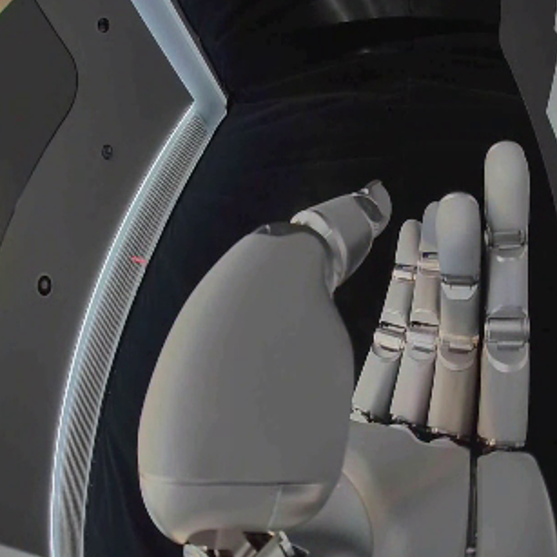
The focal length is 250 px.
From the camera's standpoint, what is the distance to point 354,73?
108.0cm

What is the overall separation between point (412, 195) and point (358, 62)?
33.24 inches

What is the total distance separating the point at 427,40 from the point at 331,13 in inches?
21.76

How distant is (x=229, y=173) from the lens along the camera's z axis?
4.342 feet

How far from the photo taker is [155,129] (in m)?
1.576

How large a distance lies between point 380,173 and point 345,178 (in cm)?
13.3

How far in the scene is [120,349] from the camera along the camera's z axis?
1394mm

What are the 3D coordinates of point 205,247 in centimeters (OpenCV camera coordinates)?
(-35.3, -11.8, 118.8)

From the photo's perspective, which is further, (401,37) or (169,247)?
(169,247)

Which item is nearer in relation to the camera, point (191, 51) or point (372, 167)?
point (372, 167)

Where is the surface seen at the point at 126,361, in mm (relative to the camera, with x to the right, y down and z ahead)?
(-912, 377, 1314)

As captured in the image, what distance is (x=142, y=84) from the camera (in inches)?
59.82

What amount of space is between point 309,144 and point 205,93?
46.83 inches

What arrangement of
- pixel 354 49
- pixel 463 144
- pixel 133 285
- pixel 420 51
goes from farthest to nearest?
pixel 133 285 → pixel 354 49 → pixel 420 51 → pixel 463 144

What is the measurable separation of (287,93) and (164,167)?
0.891 m

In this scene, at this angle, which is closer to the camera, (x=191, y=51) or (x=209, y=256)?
(x=209, y=256)

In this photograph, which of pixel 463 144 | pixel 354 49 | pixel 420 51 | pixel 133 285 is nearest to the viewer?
pixel 463 144

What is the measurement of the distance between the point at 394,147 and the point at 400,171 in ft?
0.335

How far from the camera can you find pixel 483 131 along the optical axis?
1.950 feet

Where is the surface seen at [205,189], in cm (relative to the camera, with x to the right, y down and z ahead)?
(-43.3, -40.8, 140.4)

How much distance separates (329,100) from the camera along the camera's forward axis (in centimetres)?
109.7

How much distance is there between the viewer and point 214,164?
146.7cm

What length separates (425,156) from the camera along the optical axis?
705 mm
